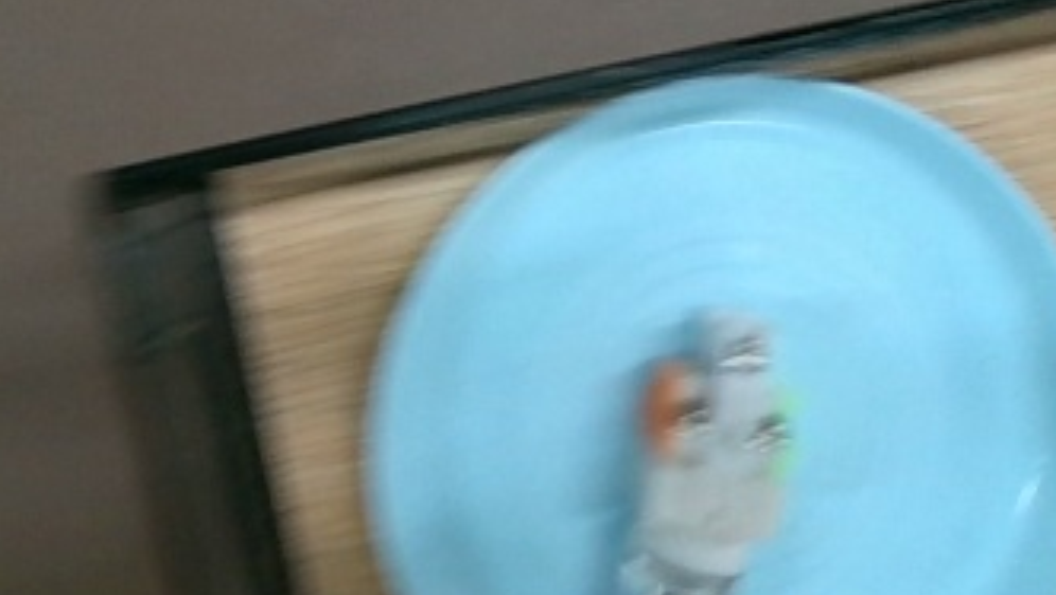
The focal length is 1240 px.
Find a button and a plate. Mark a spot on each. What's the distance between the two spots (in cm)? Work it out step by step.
Button: pixel (704, 485), depth: about 31.9 cm
Plate: pixel (895, 377), depth: about 32.1 cm
Offset across the image: about 5.7 cm
Depth offset = 32.1 - 31.9 = 0.2 cm
Straight-line distance = sqrt(offset across the image^2 + depth offset^2) = sqrt(5.7^2 + 0.2^2) = 5.7 cm
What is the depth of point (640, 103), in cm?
30.5
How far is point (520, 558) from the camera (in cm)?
31.7
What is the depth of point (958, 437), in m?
0.322
